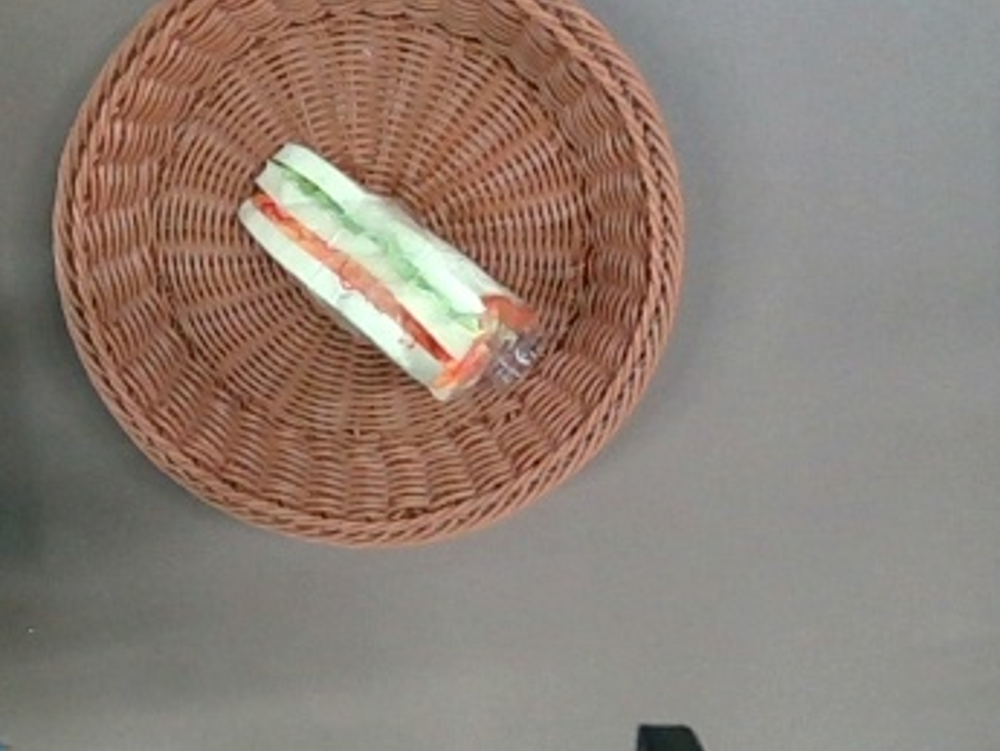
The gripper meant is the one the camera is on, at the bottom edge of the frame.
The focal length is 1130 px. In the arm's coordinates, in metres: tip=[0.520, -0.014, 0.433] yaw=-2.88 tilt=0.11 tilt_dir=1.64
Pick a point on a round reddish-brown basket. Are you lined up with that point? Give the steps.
Round reddish-brown basket: pixel (410, 50)
Spot straight below the gripper: (379, 294)
Error right in the picture ≈ 0.014 m
Error up in the picture ≈ 0.101 m
Picture right, in the arm's axes = (cos(yaw), sin(yaw)) = (cos(-2.88), sin(-2.88)) = (-0.966, -0.259)
Picture up, in the arm's axes = (-sin(yaw), cos(yaw)) = (0.259, -0.966)
Move = error right * picture right + error up * picture up = 0.014 * (-0.966, -0.259) + 0.101 * (0.259, -0.966) = (0.013, -0.101) m
Target = tip + move = (0.520, -0.014) + (0.013, -0.101) = (0.533, -0.115) m
Length of the move = sqrt(0.013^2 + (-0.101)^2) = 0.102 m
Lined up (within 0.02 m)? 0.102 >= 0.02, so no
